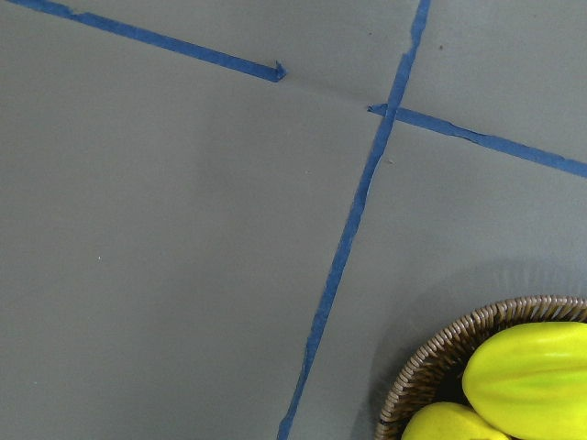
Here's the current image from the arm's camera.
- camera-to-surface at (176, 22) distance: 336 mm.
- the surface at (365, 151) depth estimate: 327 mm.
- the surface at (58, 375) depth estimate: 343 mm.
